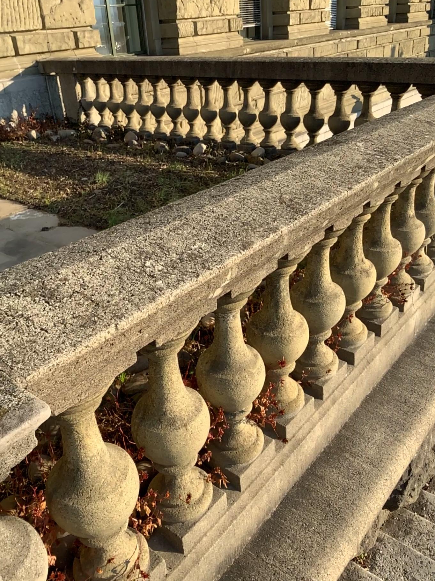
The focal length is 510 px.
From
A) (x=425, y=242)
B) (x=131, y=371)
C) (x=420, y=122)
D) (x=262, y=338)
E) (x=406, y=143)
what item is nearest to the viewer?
(x=131, y=371)

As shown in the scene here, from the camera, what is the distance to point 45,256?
1013 millimetres

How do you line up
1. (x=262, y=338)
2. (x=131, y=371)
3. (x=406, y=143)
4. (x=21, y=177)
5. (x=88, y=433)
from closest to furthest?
(x=88, y=433)
(x=131, y=371)
(x=262, y=338)
(x=406, y=143)
(x=21, y=177)

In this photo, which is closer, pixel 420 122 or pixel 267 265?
pixel 267 265

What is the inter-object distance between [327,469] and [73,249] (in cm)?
130

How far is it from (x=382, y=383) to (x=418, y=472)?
1.03 m

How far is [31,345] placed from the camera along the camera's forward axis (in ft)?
2.50

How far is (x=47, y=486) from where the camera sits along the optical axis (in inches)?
43.9

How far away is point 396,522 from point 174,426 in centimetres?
175

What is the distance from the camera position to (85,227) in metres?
3.30

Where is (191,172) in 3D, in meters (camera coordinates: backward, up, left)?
(-4.16, 0.97, 0.22)

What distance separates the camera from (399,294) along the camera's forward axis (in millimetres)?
2374

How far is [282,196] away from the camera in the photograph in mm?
1262

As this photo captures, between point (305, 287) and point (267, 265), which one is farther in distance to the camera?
point (305, 287)

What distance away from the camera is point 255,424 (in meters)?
1.70

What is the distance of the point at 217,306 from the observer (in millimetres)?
1348

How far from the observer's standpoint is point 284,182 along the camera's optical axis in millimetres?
1328

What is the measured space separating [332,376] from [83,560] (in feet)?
3.59

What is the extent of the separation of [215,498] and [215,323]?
513 mm

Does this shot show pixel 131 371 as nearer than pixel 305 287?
Yes

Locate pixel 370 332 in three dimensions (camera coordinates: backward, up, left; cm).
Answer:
(-219, -18, -66)

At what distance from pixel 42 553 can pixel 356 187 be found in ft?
3.82

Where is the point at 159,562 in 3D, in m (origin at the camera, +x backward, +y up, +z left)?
(-1.34, -0.71, 0.15)
